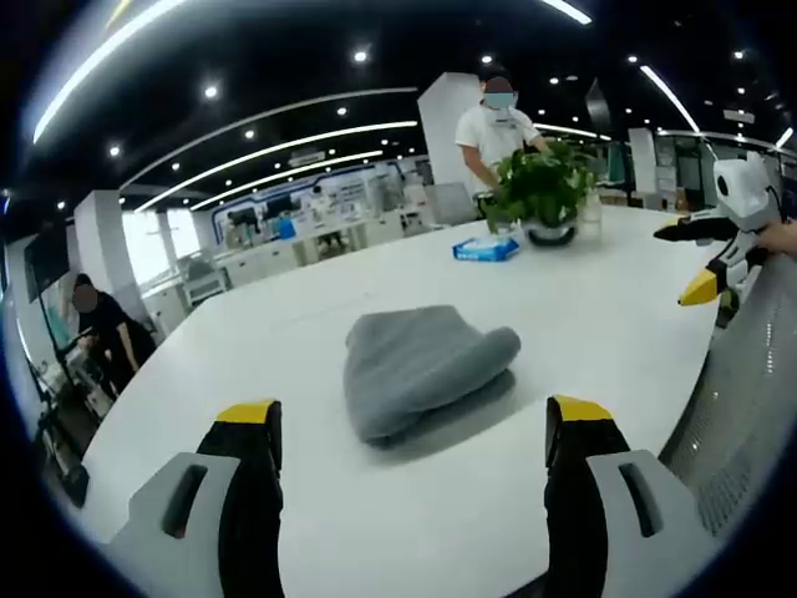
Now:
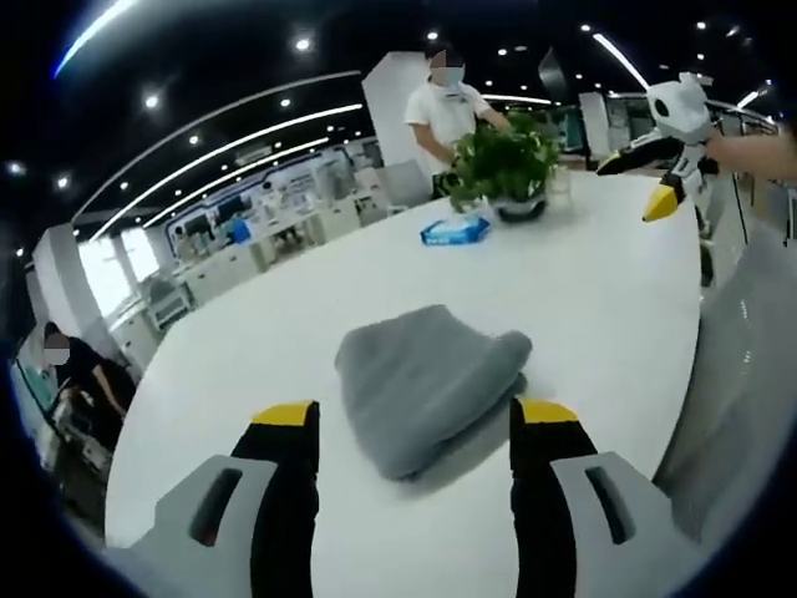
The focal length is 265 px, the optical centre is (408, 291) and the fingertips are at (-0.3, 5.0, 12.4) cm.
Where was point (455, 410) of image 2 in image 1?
[433, 388]
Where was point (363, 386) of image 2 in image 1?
[362, 361]
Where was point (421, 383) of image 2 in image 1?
[411, 362]
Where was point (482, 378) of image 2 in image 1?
[465, 364]
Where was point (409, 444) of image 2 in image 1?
[386, 411]
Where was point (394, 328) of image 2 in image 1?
[402, 317]
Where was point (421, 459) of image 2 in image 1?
[396, 425]
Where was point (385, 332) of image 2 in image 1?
[393, 319]
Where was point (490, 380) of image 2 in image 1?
[472, 367]
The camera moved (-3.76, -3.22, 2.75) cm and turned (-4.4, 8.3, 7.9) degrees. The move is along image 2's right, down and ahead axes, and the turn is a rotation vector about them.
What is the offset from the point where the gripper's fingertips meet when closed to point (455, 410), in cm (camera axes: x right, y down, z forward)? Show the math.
Match in image 1: (433, 388)
Lens distortion: small
With the camera's turn undone = (433, 388) rotated by (4.4, -8.3, -7.9) degrees = (406, 363)
Disparity in x = 406 - 455 = -49 px
Pixels from centre = 406 - 408 = -2 px
Depth = (focal length * move right - pixels from centre * move ahead) / disparity = (265 * (-3.76) - (-2) * 2.75) / (-49) = (-996.4 - (-5.5)) / (-49) = -990.9 / (-49) = 20.2 cm
Right of the camera: about 3.9 cm
Down from the camera: about 9.9 cm
Offset = (right, down, depth) - fingertips = (3.9, 9.9, 20.2) - (-0.3, 5.0, 12.4) = (4.2, 4.9, 7.8) cm
Between the fingers? no
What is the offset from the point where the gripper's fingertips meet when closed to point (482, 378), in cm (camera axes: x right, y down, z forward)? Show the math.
Match in image 1: (465, 364)
Lens distortion: small
With the camera's turn undone = (465, 364) rotated by (4.4, -8.3, -7.9) degrees = (433, 336)
Disparity in x = 433 - 482 = -49 px
Pixels from centre = 433 - 408 = 25 px
Depth = (focal length * move right - pixels from centre * move ahead) / disparity = (265 * (-3.76) - 25 * 2.75) / (-49) = (-996.4 - 68.75) / (-49) = -1065.15 / (-49) = 21.7 cm
Right of the camera: about 6.5 cm
Down from the camera: about 7.6 cm
Offset = (right, down, depth) - fingertips = (6.5, 7.6, 21.7) - (-0.3, 5.0, 12.4) = (6.8, 2.6, 9.3) cm
Between the fingers? no
